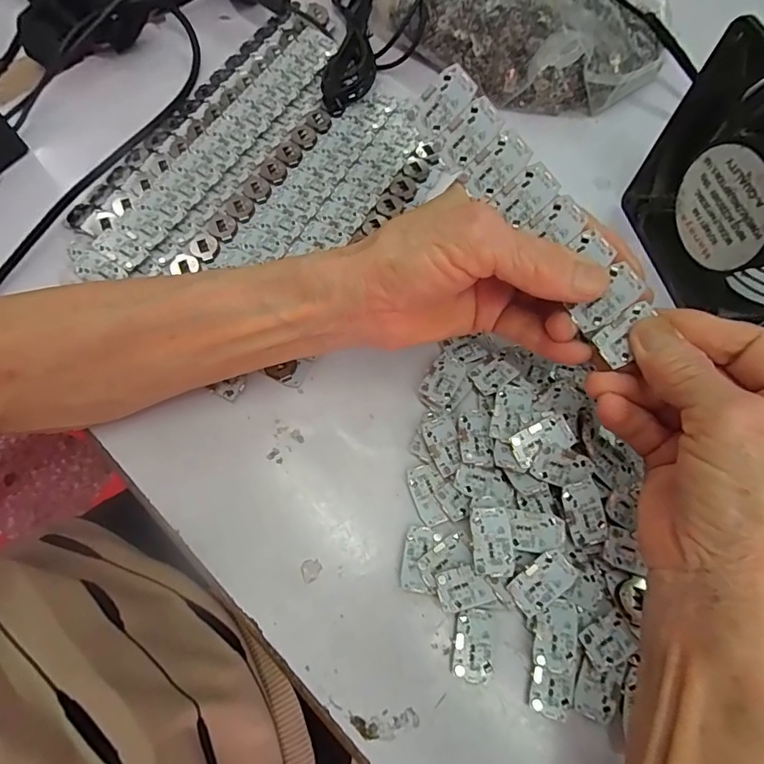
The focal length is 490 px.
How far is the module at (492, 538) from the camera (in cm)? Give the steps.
Endpoints: (489, 507), (496, 578)
Actual size: about 3.3 cm
Size in the image = sqrt((496 - 489)^2 + (578 - 507)^2) = 71 px
Depth = focal length * actual size / size in the image = 490 * 3.3 / 71 = 22.8 cm
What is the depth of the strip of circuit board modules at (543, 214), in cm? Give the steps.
Endpoints: (422, 100), (632, 357)
Actual size: about 14.2 cm
Size in the image = sqrt((632 - 422)^2 + (357 - 100)^2) = 332 px
Depth = focal length * actual size / size in the image = 490 * 14.2 / 332 = 21.0 cm
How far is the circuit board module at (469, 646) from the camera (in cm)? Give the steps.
Endpoints: (472, 609), (471, 684)
Actual size: about 3.4 cm
Size in the image = sqrt((472 - 471)^2 + (684 - 609)^2) = 75 px
Depth = focal length * actual size / size in the image = 490 * 3.4 / 75 = 22.2 cm
